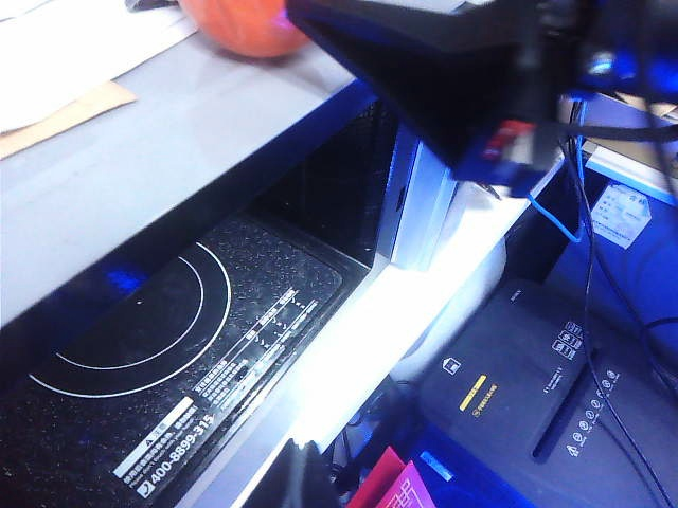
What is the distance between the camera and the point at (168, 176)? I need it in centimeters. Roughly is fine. It's roughly 16 cm from the lens.
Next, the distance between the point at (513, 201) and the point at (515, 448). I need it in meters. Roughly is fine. Just about 0.32 m.
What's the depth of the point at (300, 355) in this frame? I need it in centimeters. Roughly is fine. I'd estimate 37 cm.
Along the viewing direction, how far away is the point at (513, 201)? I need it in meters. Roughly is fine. It's roughly 0.59 m from the lens.
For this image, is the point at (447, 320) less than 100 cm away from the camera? yes
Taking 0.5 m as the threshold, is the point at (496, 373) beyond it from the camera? yes
